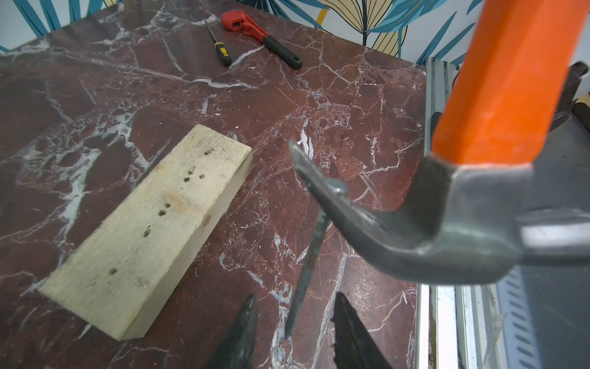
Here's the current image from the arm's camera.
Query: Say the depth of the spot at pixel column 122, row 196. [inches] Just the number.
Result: 9.8
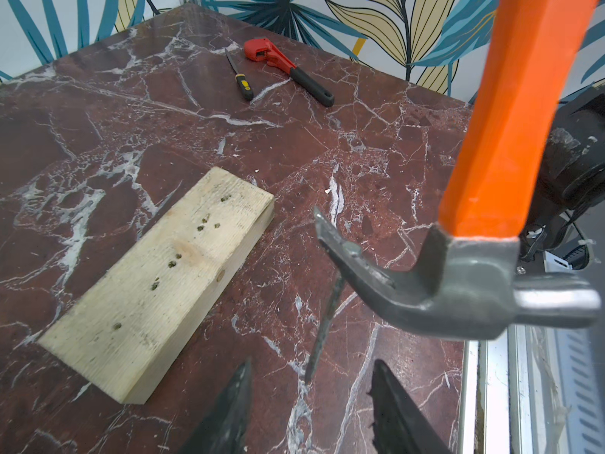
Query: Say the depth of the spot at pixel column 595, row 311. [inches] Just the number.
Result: 3.2
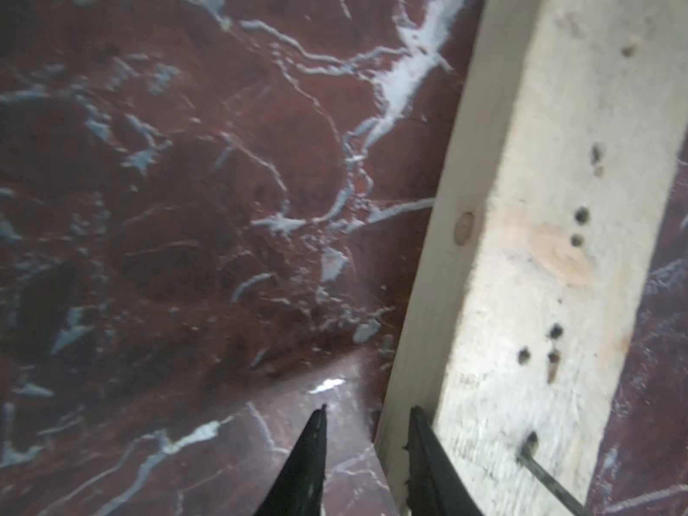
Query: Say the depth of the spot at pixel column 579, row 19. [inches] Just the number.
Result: 3.5
